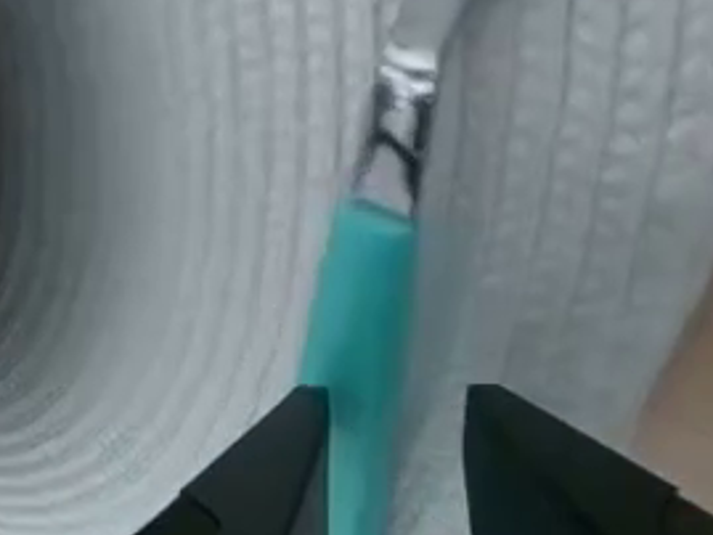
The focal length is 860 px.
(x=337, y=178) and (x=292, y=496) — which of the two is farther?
(x=337, y=178)

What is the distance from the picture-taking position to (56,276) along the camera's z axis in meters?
0.151

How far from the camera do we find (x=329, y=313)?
0.112 metres

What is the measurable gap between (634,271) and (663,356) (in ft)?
0.038

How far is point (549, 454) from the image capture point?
83 mm

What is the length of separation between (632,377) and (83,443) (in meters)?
0.111

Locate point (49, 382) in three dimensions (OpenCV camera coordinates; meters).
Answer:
(-0.061, 0.023, 0.166)

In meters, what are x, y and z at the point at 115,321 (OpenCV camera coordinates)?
(-0.042, 0.009, 0.148)

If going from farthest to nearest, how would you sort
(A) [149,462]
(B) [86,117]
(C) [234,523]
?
(A) [149,462] > (B) [86,117] > (C) [234,523]

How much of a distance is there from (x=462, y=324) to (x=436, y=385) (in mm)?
11

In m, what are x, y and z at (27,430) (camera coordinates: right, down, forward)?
(-0.070, 0.035, 0.178)

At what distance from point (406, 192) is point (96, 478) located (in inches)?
4.02

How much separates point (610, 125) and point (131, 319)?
0.087 m

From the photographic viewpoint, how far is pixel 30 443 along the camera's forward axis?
0.180 metres

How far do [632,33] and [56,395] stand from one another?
0.128 meters

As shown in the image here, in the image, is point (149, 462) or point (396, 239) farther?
point (149, 462)

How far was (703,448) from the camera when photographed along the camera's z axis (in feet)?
0.349

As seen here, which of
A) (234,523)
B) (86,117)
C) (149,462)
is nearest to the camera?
(234,523)

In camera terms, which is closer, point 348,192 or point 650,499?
point 650,499

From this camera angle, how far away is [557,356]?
10.6 centimetres

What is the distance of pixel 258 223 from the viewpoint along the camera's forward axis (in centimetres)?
12.2

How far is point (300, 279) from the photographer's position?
0.400 feet

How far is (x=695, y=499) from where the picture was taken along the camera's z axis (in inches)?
4.32
